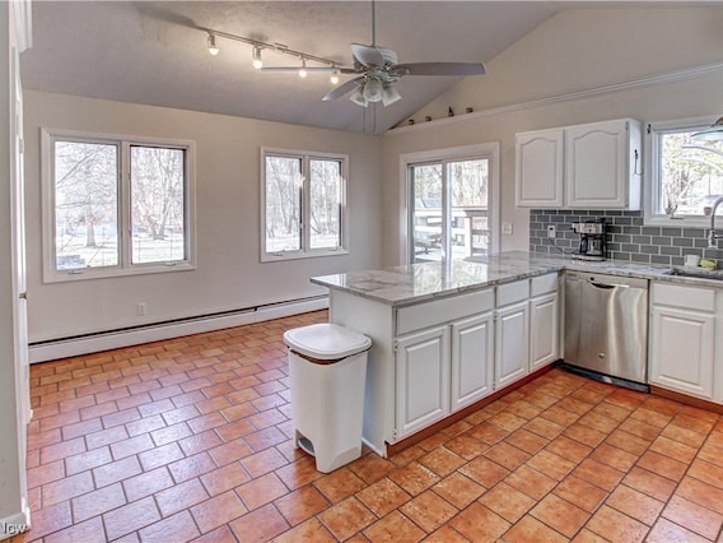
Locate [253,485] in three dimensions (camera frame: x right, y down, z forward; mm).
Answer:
(-555, 1101, 2380)

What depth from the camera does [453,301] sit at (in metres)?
2.81

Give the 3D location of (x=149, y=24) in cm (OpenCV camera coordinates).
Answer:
(-165, -192, 359)

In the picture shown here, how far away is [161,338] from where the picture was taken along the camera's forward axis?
488cm

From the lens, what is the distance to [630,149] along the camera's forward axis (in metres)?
3.77

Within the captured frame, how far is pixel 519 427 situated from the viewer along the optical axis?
2.98m

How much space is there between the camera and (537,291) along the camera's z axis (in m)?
3.56

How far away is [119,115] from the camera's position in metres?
4.47

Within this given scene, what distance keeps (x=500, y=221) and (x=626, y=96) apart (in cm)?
166

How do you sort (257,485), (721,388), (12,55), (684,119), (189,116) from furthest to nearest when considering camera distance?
(189,116) > (684,119) > (721,388) > (257,485) > (12,55)

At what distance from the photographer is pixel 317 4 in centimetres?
362

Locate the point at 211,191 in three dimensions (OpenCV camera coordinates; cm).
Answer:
(-166, -88, 513)

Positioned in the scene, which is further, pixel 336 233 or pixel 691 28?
pixel 336 233

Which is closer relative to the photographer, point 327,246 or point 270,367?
point 270,367

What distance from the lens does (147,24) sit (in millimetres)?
3585

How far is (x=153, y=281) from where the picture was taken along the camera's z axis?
4822mm

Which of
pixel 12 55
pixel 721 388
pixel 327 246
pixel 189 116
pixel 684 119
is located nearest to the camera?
pixel 12 55

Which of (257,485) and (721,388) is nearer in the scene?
(257,485)

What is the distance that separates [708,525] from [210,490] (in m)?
2.33

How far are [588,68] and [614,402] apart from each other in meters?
3.01

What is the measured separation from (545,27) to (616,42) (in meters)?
0.76

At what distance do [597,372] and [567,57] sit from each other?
116 inches

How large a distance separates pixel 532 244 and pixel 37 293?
4808mm
